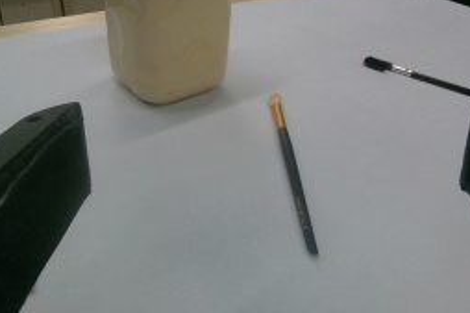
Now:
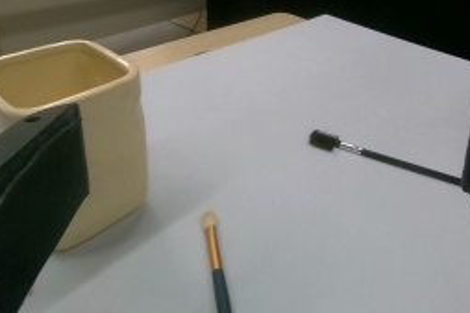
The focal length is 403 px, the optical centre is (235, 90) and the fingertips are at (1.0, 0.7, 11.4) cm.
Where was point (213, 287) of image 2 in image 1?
[278, 139]
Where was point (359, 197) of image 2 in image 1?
[407, 103]
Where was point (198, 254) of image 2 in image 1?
[265, 120]
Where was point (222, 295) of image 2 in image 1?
[286, 144]
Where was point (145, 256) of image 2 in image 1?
[221, 117]
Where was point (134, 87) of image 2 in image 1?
out of view
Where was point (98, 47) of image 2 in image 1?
out of view
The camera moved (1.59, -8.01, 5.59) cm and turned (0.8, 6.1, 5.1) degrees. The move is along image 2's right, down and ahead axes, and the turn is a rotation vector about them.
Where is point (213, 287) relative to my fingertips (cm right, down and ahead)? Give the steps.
Same point in image 1: (278, 139)
Lens distortion: small
With the camera's turn undone = (278, 139) rotated by (-0.8, -6.1, -5.1) degrees = (239, 142)
Shift in y = 142 - 287 = -145 px
Pixels from centre = 142 - 90 = 52 px
Depth = (focal length · move down - pixels from centre · move ahead) / shift = (403 · (-8.01) - 52 · 5.59) / (-145) = (-3228.03 - 290.68) / (-145) = -3518.71 / (-145) = 24.3 cm
Right of the camera = (x - centre x) · depth / focal length = (213 - 235) · 24.3 / 403 = -1.3 cm
Down from the camera = (y - centre y) · depth / focal length = (287 - 90) · 24.3 / 403 = 11.9 cm
From the fingertips = (right, down, depth) - fingertips = (-1.3, 11.9, 24.3) - (1.0, 0.7, 11.4) = (-2.3, 11.2, 12.9) cm
Between the fingers? no
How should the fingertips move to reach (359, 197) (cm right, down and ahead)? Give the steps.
Same point in image 1: (407, 103)
Lens distortion: small
With the camera's turn undone = (407, 103) rotated by (-0.8, -6.1, -5.1) degrees = (359, 95)
Shift in y = 95 - 197 = -102 px
Pixels from centre = 95 - 90 = 5 px
Depth = (focal length · move down - pixels from centre · move ahead) / shift = (403 · (-8.01) - 5 · 5.59) / (-102) = (-3228.03 - 27.95) / (-102) = -3255.98 / (-102) = 31.9 cm
Right of the camera = (x - centre x) · depth / focal length = (359 - 235) · 31.9 / 403 = 9.8 cm
Down from the camera = (y - centre y) · depth / focal length = (197 - 90) · 31.9 / 403 = 8.5 cm
From the fingertips = (right, down, depth) - fingertips = (9.8, 8.5, 31.9) - (1.0, 0.7, 11.4) = (8.8, 7.8, 20.5) cm
Between the fingers? no
